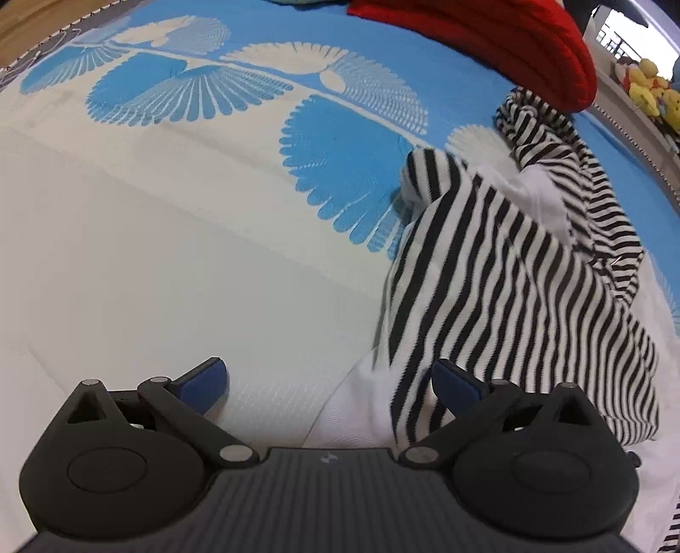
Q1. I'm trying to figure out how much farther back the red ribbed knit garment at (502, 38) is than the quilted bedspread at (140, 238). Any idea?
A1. About 22.3 centimetres

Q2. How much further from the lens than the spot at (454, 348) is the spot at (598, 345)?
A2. About 2.8 centimetres

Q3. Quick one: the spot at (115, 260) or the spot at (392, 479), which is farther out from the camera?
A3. The spot at (115, 260)

